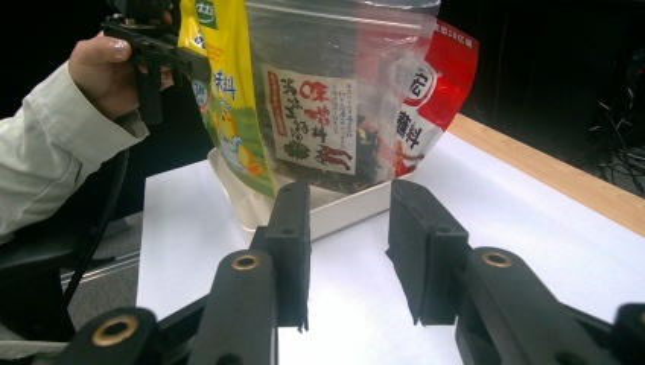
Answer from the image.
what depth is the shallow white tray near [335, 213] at roughly 0.371 m
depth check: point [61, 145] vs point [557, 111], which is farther point [557, 111]
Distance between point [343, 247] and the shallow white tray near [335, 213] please roughly 0.040 m
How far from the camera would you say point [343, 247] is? roughly 0.376 m
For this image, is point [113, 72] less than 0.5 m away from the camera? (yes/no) yes
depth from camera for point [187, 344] roughly 0.060 m
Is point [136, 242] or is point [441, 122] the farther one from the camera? point [136, 242]
